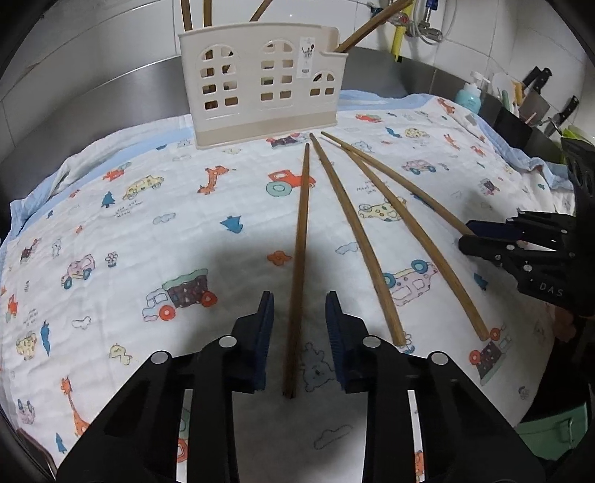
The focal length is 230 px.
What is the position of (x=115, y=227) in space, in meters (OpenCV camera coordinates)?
(-0.166, -0.011, 0.157)

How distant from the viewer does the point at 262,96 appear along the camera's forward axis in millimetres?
213

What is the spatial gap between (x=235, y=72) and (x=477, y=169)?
1.164ft

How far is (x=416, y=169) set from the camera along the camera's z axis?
9.20 inches

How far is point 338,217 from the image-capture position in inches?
7.01

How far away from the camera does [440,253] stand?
156mm

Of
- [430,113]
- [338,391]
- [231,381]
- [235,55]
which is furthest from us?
[430,113]

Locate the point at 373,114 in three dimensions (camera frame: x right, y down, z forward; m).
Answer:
(0.125, -0.214, 0.334)

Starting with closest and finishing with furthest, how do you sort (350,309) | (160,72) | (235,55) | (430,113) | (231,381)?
1. (231,381)
2. (350,309)
3. (235,55)
4. (160,72)
5. (430,113)

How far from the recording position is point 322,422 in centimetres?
9.1

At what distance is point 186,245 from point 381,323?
5.61 inches

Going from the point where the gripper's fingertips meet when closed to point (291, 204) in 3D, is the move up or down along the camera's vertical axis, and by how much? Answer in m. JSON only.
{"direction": "up", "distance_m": 0.063}

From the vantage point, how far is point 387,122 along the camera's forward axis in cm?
31.9

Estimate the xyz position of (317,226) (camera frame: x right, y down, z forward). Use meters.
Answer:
(0.013, -0.010, 0.170)

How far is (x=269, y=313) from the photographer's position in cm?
10.4

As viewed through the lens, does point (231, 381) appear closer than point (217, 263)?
Yes

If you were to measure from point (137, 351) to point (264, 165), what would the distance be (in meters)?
0.192

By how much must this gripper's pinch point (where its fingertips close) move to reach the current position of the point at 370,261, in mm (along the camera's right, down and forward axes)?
(48, -20, 20)

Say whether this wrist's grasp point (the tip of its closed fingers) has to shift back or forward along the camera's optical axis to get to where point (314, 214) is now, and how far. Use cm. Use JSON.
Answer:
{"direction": "forward", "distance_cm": 4.8}

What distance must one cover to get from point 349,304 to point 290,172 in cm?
13.4

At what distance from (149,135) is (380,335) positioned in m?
0.350

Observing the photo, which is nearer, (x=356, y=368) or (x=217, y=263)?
(x=356, y=368)

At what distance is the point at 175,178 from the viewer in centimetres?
20.0

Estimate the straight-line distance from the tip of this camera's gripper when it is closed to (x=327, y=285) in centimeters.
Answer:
2.2

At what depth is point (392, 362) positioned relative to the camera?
63 mm

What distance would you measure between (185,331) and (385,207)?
18.0cm

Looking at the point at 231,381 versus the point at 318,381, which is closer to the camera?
the point at 231,381
